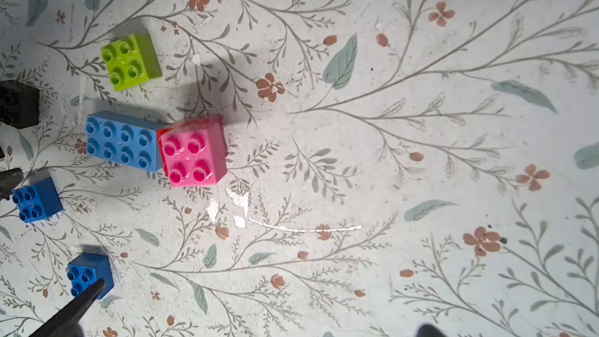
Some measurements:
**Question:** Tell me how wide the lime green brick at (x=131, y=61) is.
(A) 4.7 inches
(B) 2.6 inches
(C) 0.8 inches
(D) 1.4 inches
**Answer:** (D) 1.4 inches

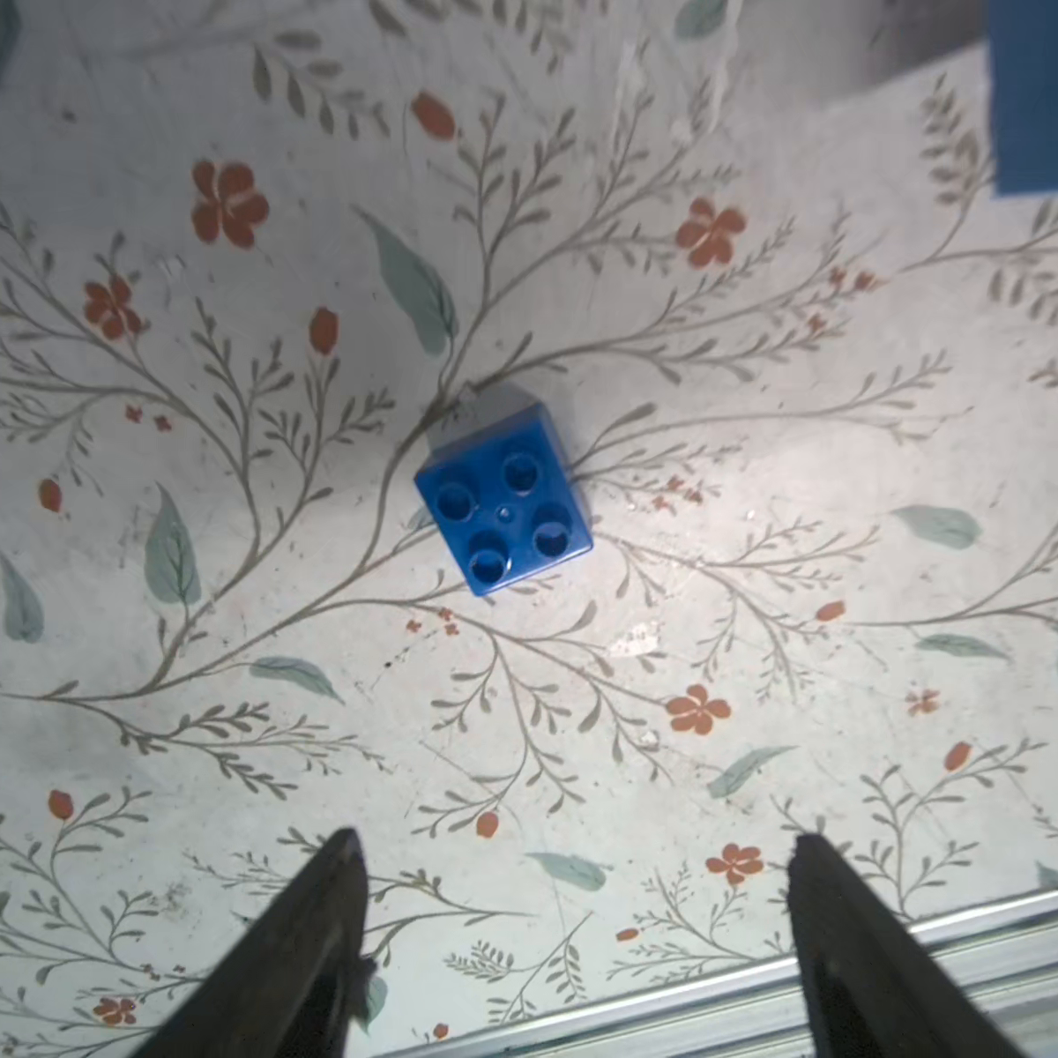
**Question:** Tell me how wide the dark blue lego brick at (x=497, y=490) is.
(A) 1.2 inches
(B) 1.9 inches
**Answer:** (A) 1.2 inches

